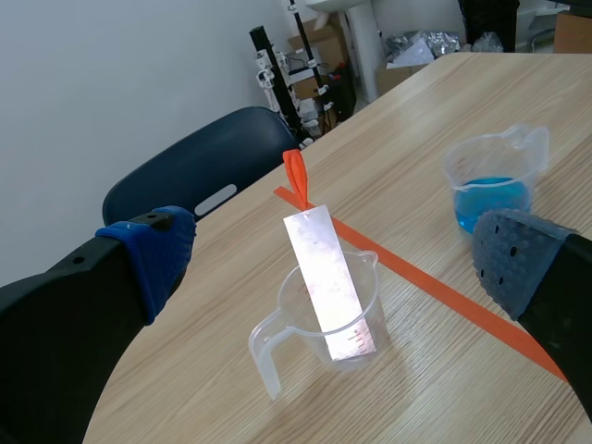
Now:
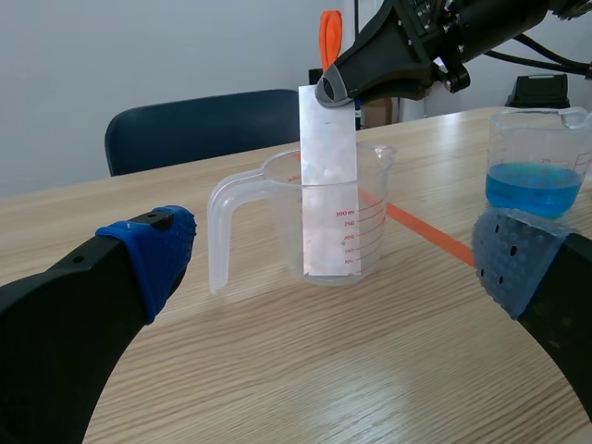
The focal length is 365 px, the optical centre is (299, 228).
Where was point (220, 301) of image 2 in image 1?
[281, 403]
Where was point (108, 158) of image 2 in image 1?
hidden
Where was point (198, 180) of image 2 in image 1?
[208, 254]
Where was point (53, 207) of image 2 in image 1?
hidden
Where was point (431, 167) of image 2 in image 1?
[404, 180]
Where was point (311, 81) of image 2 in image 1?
[256, 43]
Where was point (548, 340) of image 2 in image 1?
on the gripper
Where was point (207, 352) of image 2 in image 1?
out of view
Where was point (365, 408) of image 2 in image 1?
out of view
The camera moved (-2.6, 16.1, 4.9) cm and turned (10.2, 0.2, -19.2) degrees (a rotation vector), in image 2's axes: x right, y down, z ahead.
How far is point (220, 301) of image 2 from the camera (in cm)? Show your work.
In image 1: (281, 403)
Lens distortion: small
With the camera's turn undone = (281, 403) rotated by (-10.2, -0.2, 19.2) degrees = (203, 472)
Shift in y = 472 - 301 = 171 px
Pixels from centre = 472 - 228 = 244 px
Depth = (focal length · move down - pixels from centre · move ahead) / shift = (365 · 16.1 - 244 · 4.9) / 171 = (5876.5 - 1195.6) / 171 = 4680.9 / 171 = 27.4 cm
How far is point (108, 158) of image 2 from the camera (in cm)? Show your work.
In image 1: hidden, so can't triangulate
Depth ≈ 69.9 cm
